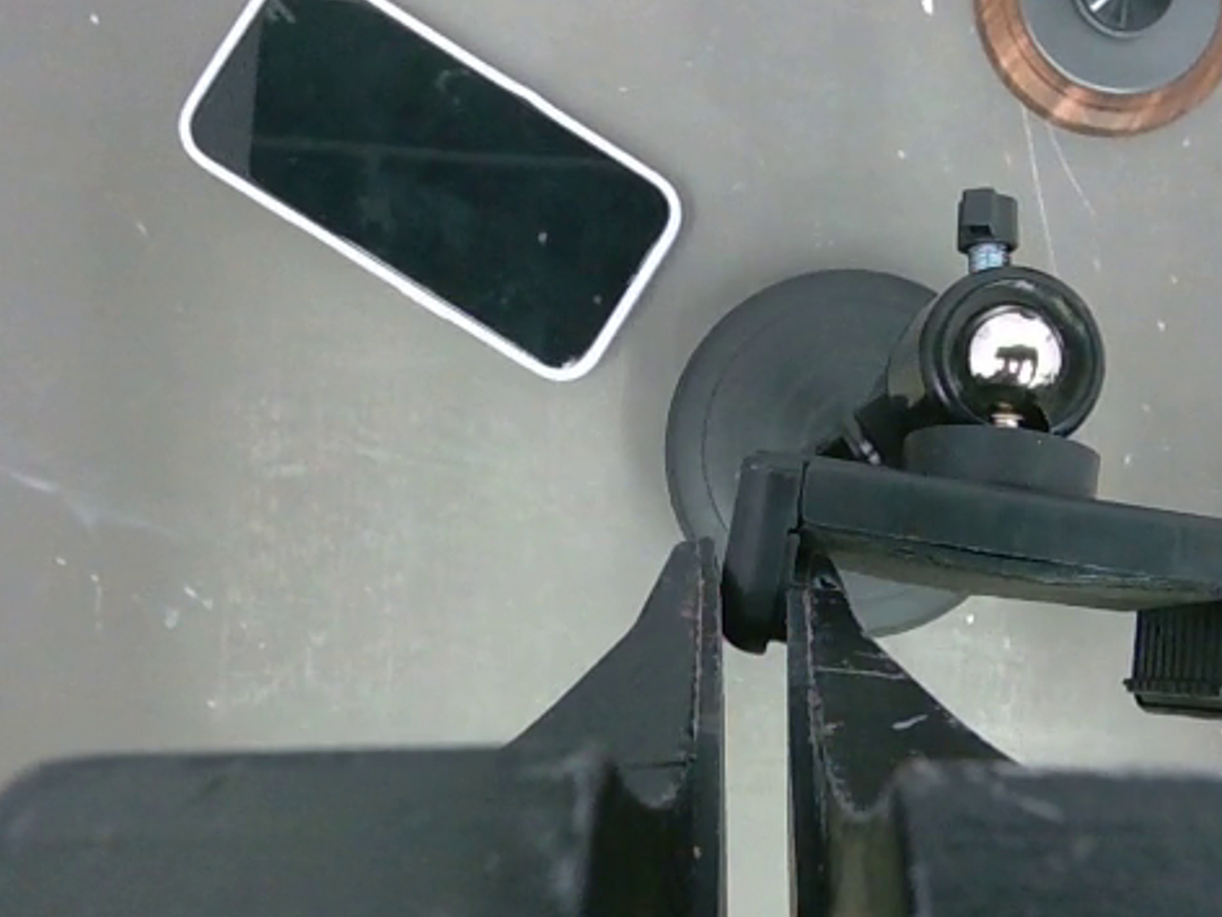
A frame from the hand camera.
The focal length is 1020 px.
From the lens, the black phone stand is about 13 cm away.
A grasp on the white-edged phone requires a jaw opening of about 7 cm.
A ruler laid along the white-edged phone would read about 15 cm.
